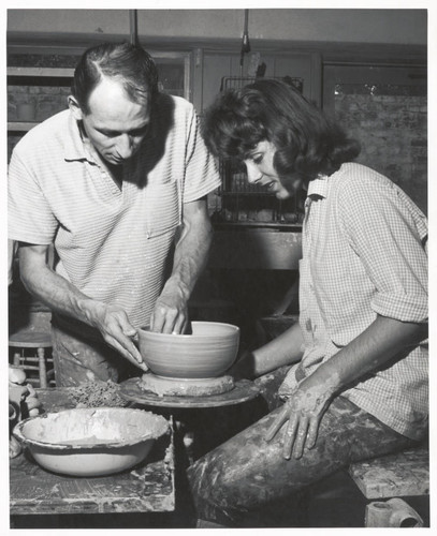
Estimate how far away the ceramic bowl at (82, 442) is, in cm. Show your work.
Endpoints: (13, 429), (169, 429)
True span ≈ 39.3 cm
Apparent span = 169 − 13 = 156 px
Focal length ≈ 640 px
Depth = focal length × true span / apparent span = 640 × 39.3 / 156 = 161.2 cm
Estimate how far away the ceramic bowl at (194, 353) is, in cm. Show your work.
Endpoints: (139, 348), (239, 348)
True span ≈ 31.5 cm
Apparent span = 239 − 139 = 100 px
Depth = focal length × true span / apparent span = 640 × 31.5 / 100 = 201.6 cm
